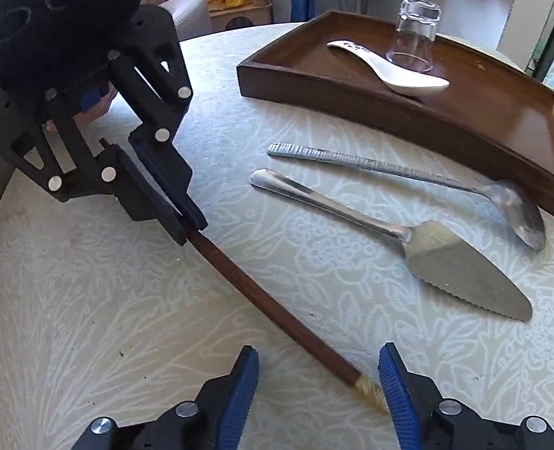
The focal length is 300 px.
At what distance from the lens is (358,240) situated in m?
0.147

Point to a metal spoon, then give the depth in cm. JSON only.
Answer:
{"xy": [393, 168], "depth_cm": 16.2}

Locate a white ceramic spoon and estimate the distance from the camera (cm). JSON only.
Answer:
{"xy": [398, 77], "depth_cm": 19.3}

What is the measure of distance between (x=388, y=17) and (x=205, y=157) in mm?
1056

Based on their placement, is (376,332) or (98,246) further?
(98,246)

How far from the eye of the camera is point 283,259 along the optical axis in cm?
14.6

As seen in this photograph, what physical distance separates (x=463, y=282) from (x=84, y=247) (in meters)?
0.219

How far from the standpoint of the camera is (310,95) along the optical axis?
0.200 meters

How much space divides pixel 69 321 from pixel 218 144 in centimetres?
14.5

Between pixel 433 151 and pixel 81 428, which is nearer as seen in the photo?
pixel 81 428

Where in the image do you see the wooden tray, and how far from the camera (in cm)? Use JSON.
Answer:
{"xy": [418, 106], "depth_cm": 16.3}

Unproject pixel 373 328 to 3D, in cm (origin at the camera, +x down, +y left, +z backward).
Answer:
(4.5, -4.2, -12.2)

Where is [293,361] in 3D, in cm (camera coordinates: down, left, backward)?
(5.7, -0.6, -11.8)

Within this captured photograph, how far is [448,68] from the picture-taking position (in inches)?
9.12

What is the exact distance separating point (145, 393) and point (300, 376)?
7.4cm

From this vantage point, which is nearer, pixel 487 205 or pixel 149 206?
pixel 149 206

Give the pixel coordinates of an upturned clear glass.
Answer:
(415,37)

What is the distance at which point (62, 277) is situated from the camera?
15.6 cm

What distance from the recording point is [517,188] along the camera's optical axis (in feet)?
0.482

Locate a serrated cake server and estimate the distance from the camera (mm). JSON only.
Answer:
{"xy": [457, 259], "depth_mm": 131}

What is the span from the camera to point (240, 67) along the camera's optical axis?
0.680 feet

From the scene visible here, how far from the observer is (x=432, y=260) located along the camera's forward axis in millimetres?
131
